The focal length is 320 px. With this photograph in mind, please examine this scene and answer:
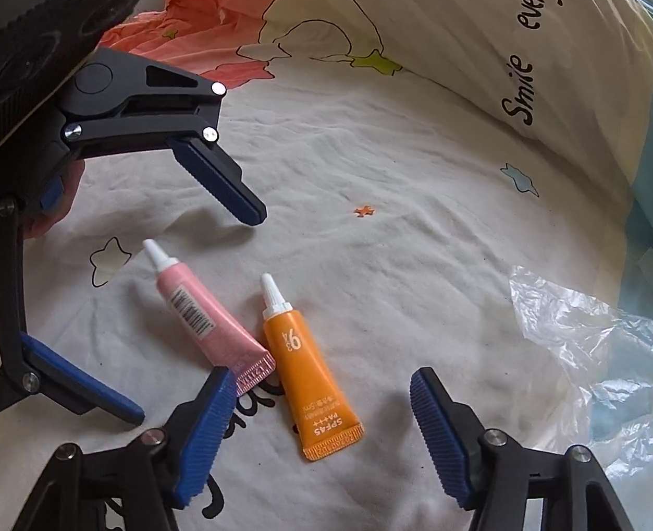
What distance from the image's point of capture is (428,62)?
0.851 ft

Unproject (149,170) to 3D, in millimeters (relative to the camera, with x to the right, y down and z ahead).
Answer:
(-118, -67, 186)

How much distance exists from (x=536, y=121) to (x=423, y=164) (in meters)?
0.135

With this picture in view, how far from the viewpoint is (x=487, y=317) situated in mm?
137

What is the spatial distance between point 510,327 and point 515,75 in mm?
219

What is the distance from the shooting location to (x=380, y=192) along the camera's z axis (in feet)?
0.581

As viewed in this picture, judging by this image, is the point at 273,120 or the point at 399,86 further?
the point at 399,86

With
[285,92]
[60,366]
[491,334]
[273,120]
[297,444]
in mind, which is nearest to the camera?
[60,366]

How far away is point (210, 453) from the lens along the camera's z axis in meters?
0.076

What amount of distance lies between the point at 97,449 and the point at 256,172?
16.7cm

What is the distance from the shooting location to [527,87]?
202 mm

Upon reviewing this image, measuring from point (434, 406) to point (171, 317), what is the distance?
112mm

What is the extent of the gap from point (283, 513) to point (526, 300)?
14.9cm

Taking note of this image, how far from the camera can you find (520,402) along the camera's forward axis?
0.112m

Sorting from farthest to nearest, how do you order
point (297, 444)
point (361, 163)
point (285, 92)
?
1. point (285, 92)
2. point (361, 163)
3. point (297, 444)

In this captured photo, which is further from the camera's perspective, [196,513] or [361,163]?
[361,163]

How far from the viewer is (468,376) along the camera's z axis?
0.401ft

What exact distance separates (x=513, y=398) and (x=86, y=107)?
8.47 inches

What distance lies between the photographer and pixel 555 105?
19.2 centimetres

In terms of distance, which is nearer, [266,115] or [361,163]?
[361,163]

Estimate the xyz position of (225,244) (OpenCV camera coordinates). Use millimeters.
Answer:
(-49, -11, 152)

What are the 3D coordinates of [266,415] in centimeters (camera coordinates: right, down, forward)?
(-2.3, 5.7, 11.1)

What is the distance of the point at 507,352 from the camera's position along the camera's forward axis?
4.98 inches
